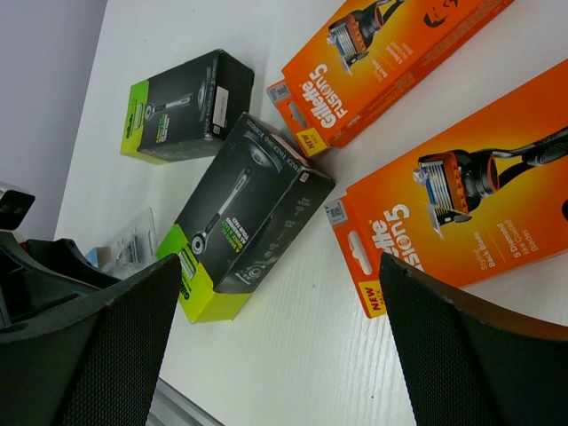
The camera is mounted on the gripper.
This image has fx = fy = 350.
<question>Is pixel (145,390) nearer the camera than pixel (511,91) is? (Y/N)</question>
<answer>Y</answer>
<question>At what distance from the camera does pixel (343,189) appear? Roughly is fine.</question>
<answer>Estimated at 31 cm.</answer>
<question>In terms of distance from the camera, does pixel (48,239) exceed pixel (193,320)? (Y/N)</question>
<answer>Y</answer>
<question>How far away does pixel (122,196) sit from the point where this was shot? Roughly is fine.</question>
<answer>54 cm, roughly.</answer>
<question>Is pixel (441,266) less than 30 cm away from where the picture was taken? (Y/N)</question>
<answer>Y</answer>
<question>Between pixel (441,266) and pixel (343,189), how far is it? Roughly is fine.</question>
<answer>Estimated: 11 cm.</answer>
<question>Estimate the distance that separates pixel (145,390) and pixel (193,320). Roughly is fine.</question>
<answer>Approximately 22 cm.</answer>
